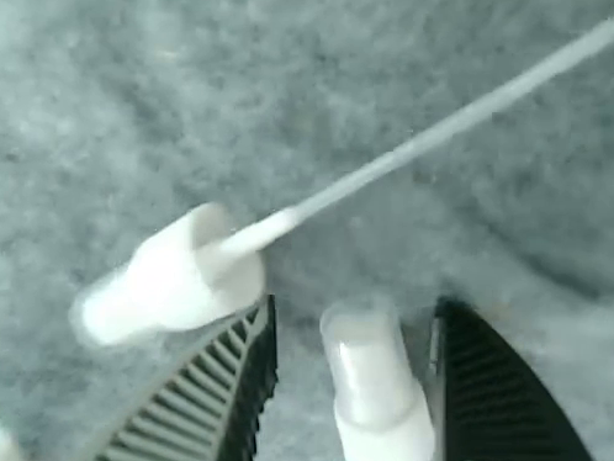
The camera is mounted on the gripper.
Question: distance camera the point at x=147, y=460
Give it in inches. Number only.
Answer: 3.4

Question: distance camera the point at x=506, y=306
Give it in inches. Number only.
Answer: 5.3

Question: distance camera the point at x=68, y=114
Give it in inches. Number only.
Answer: 5.9

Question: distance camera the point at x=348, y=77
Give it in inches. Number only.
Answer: 4.7

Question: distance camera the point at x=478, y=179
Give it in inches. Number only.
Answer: 4.8

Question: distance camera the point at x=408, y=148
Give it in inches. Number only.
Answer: 4.8

